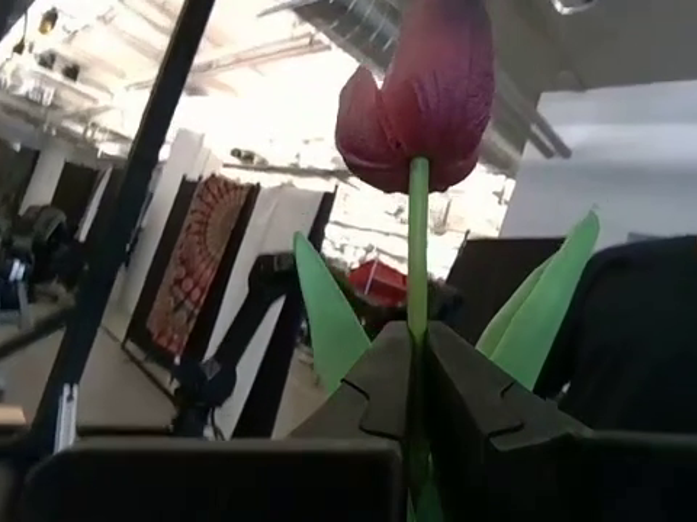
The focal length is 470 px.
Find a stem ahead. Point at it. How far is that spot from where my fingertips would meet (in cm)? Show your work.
Where the fingertips would meet: at (418, 347), depth ≈ 11.0 cm
Stem ahead: at (418, 190), depth ≈ 10.3 cm
Forward = object depth − fingertip depth = 10.3 − 11.0 = -0.7 cm
Right of the fingertips ≈ -0.1 cm
Down from the fingertips ≈ -3.5 cm
Distance = √(forward² + right² + down²) = √((-0.7)² + (-0.1)² + (-3.5)²) = 3.6 cm
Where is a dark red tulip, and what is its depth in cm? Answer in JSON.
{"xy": [418, 118], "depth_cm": 9.6}
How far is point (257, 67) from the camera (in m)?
3.82
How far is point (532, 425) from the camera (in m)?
0.06
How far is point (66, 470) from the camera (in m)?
0.03
